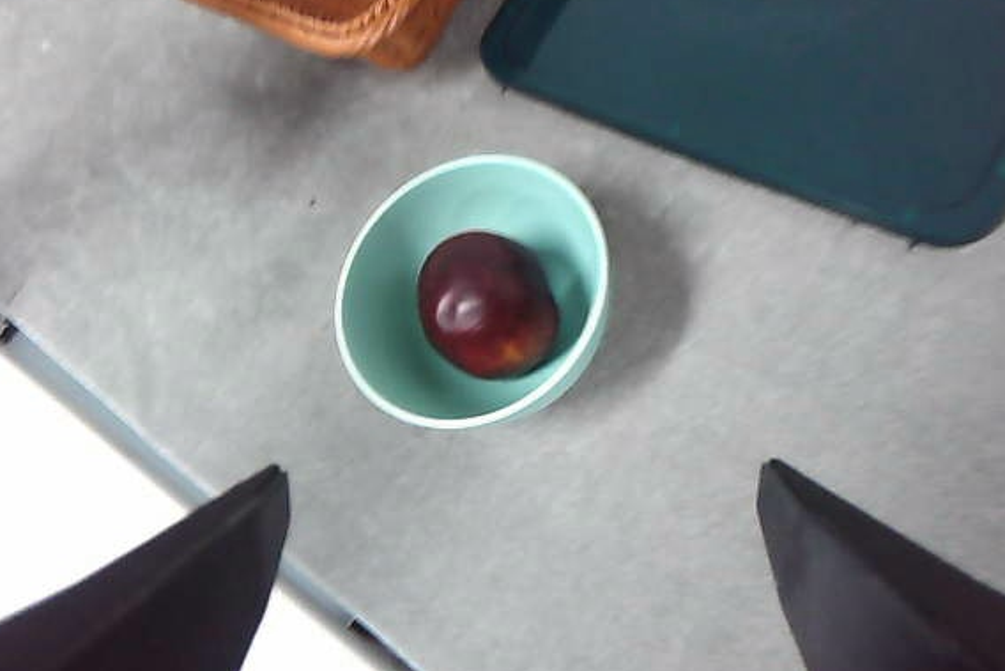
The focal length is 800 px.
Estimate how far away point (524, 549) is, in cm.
33.5
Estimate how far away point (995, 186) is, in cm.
31.7
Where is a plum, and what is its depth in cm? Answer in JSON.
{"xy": [487, 308], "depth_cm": 31.9}
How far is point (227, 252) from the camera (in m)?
0.450
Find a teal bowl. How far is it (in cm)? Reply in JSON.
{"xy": [515, 197], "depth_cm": 35.7}
